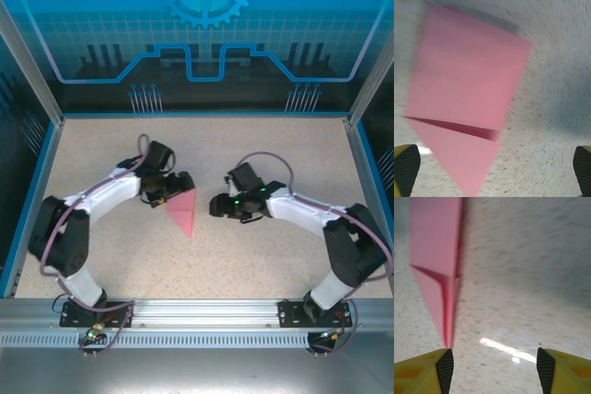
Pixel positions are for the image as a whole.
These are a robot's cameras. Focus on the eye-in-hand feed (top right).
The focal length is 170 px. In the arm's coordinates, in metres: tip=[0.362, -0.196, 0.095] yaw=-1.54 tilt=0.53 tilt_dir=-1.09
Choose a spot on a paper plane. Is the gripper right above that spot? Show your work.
Paper plane: pixel (465, 90)
Where the gripper would land: (455, 106)
Offset right in the image ≈ 0.010 m
Offset up in the image ≈ 0.015 m
Image right, in the arm's axes = (cos(yaw), sin(yaw)) = (cos(-1.54), sin(-1.54)) = (0.031, -1.000)
Image up, in the arm's axes = (-sin(yaw), cos(yaw)) = (1.000, 0.031)
Move = offset right × image right + offset up × image up = 0.010 × (0.031, -1.000) + 0.015 × (1.000, 0.031) = (0.015, -0.010) m
Goal = tip + move = (0.362, -0.196) + (0.015, -0.010) = (0.377, -0.206) m
Distance to move = √(0.015² + (-0.010)²) = 0.018 m
Lined up (within 0.02 m)? 0.018 < 0.02, so yes
